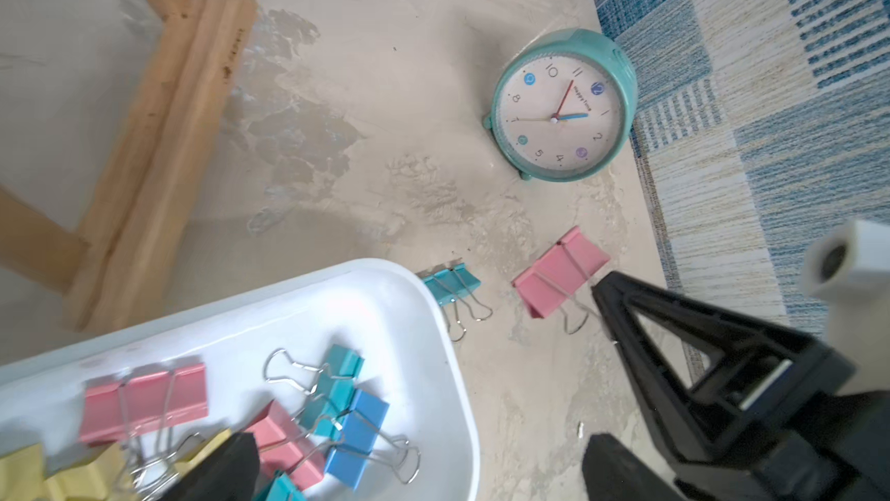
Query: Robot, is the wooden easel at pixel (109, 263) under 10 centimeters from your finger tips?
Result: No.
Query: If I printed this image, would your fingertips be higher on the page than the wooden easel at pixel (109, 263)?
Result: No.
